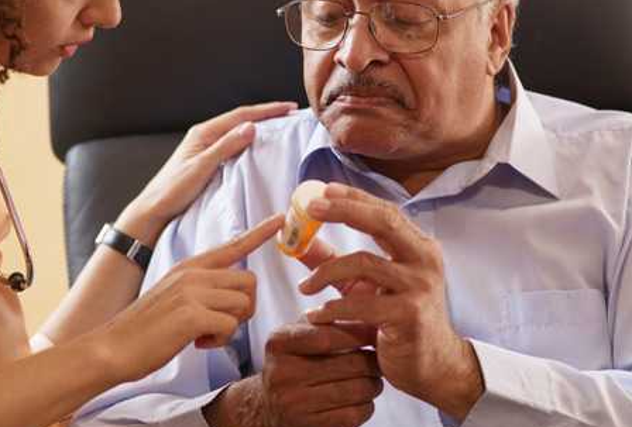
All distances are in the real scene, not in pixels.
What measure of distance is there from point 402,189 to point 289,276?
18cm

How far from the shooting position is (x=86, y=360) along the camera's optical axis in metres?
1.24

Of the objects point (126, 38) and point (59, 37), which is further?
point (126, 38)

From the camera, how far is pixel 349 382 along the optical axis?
4.84ft

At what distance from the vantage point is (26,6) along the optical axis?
4.27 ft

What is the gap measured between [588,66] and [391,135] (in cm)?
36

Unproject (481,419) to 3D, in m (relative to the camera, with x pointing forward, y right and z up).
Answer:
(1.46, 0.16, -0.20)

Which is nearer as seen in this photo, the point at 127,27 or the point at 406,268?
the point at 406,268

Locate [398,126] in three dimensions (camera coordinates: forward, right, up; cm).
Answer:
(168, 9, 10)

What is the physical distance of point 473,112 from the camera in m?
1.73

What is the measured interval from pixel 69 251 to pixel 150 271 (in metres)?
0.18

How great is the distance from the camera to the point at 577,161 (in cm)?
172

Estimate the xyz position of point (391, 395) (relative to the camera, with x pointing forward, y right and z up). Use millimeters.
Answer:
(1613, 80, -196)

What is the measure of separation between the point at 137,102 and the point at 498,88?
440mm

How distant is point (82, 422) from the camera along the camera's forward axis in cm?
158

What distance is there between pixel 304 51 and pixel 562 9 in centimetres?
37

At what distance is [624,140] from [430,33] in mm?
255

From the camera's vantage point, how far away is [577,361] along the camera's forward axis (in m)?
1.62

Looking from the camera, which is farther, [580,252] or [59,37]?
[580,252]

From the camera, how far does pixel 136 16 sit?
5.86ft

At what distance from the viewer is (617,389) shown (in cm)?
150
